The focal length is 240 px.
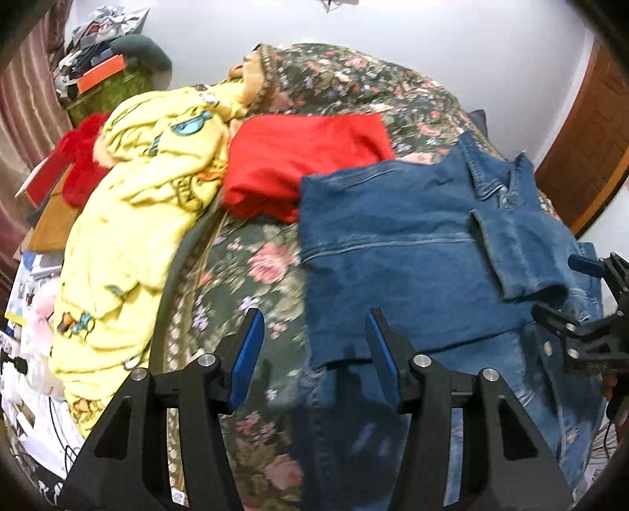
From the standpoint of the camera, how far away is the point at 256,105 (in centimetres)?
40.7

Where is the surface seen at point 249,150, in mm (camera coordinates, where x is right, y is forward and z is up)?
(-84, 281, 132)

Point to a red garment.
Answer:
(299,165)

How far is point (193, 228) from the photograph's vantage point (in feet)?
0.859

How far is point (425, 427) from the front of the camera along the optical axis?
0.045m

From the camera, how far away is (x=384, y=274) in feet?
0.626

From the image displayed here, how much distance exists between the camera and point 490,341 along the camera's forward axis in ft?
0.481

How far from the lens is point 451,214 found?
0.230 metres

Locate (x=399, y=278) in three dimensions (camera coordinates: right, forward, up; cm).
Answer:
(6.8, 18.7, -1.9)

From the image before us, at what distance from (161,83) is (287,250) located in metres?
1.613

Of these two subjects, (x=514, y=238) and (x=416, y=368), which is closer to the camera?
(x=416, y=368)

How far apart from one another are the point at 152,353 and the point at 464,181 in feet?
1.338

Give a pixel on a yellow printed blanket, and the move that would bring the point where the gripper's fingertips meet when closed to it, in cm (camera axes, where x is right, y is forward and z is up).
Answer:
(149, 197), offset (-20.3, 11.0, 10.5)

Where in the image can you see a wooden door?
[590, 138]

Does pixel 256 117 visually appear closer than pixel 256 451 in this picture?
No

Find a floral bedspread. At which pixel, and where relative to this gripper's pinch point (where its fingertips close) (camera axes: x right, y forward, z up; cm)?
(244, 275), offset (-7.2, 10.9, 1.3)

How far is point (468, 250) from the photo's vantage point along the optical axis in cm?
20.1

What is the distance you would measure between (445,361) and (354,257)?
0.369 feet

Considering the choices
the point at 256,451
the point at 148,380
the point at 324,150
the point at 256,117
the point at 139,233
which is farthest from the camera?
the point at 256,117

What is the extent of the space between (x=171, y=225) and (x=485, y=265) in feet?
1.094

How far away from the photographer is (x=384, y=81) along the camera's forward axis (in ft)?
1.639

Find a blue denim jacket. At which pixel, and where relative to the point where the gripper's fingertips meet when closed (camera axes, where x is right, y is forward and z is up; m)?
[413, 256], offset (0.084, 0.066, 0.033)
